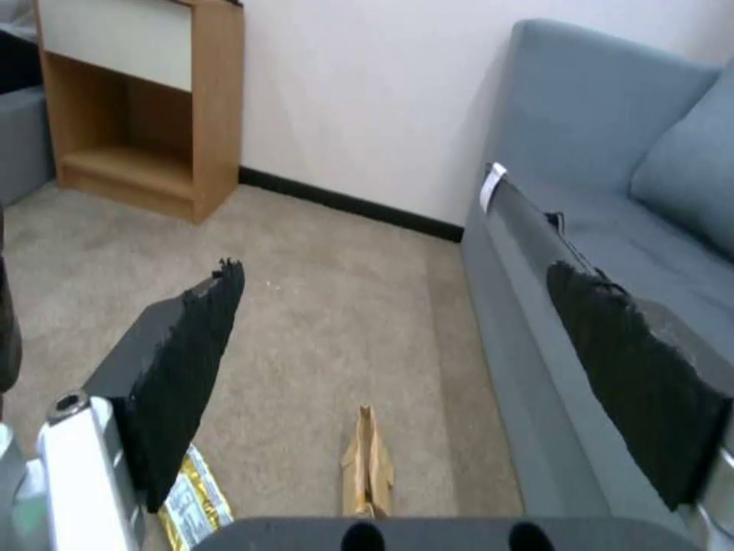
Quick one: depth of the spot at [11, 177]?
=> 91.1cm
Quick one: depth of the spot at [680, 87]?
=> 100.5cm
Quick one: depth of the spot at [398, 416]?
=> 70.0cm
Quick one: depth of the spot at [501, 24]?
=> 112.5cm
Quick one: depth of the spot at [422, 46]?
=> 115.9cm
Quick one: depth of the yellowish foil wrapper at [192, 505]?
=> 47.9cm
